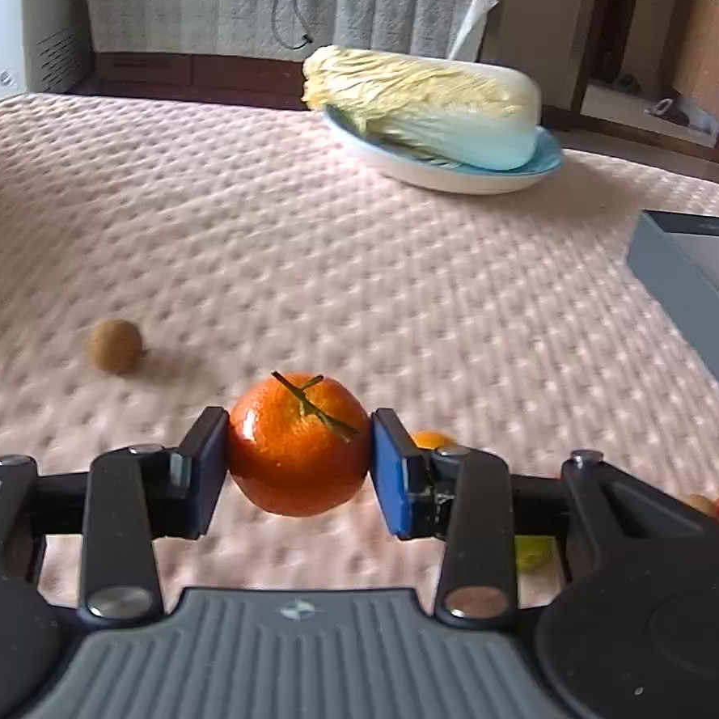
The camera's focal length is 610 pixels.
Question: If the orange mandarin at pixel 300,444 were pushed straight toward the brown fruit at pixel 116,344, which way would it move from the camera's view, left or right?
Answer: Left.

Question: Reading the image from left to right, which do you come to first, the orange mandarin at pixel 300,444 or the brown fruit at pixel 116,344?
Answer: The brown fruit.

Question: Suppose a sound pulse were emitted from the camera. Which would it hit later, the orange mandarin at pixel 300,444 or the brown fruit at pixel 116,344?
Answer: The brown fruit.

